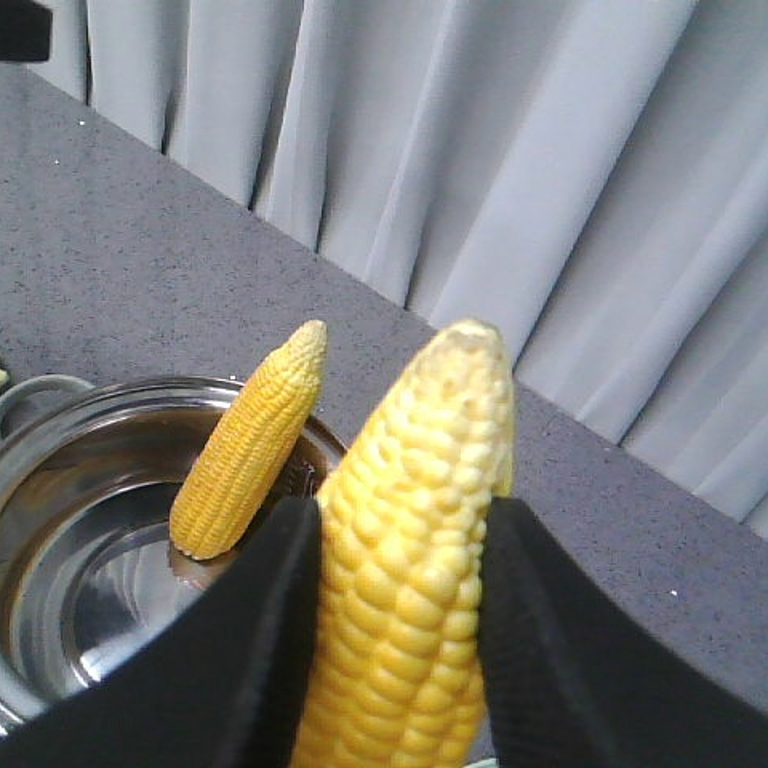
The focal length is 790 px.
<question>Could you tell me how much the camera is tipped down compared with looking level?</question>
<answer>46°</answer>
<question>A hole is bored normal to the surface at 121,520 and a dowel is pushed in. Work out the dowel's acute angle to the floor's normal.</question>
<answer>45°</answer>
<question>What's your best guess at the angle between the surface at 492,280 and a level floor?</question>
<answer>88°</answer>
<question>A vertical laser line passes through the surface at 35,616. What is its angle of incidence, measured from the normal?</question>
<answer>66°</answer>
